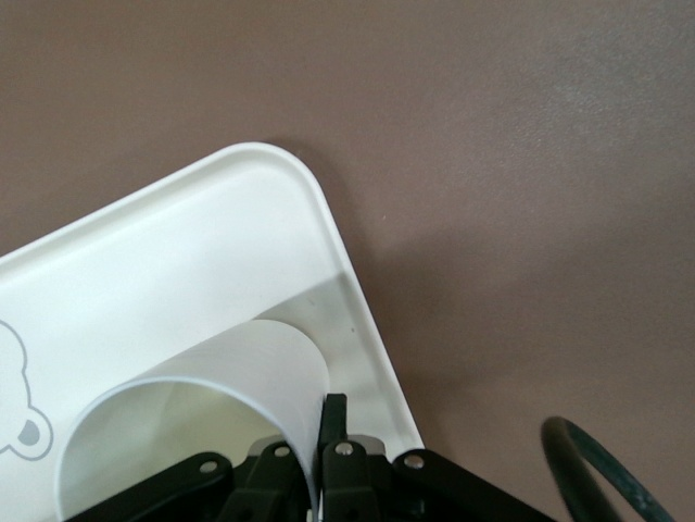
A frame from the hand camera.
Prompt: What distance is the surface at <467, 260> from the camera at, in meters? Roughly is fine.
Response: 0.18 m.

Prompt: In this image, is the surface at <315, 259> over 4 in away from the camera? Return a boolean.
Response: True

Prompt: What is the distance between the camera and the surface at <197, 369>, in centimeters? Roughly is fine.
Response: 12 cm.

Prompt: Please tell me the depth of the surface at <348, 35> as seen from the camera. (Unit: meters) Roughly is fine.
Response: 0.18 m.

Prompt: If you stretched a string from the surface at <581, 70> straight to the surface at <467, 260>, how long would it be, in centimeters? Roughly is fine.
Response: 9 cm.

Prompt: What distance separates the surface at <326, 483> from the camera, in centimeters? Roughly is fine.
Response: 10 cm.

